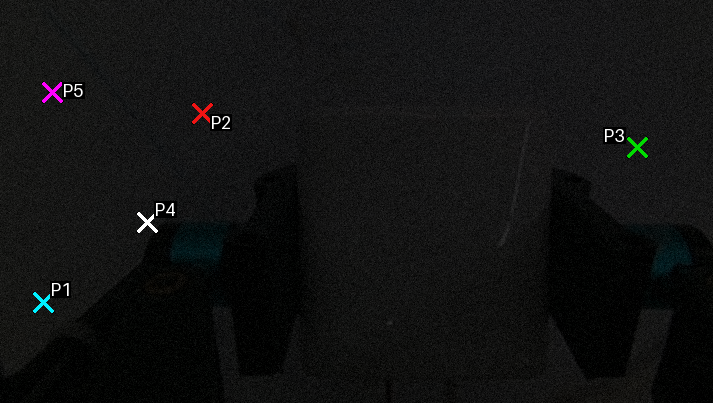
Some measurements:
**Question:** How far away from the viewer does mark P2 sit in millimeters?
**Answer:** about 148 millimeters

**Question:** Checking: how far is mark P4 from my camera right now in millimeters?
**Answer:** about 147 millimeters

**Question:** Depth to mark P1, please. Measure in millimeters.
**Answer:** about 148 millimeters

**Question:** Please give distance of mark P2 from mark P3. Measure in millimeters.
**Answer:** about 140 millimeters

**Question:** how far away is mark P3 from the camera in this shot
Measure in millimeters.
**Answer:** about 144 millimeters

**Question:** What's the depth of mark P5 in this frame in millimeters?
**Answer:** about 149 millimeters

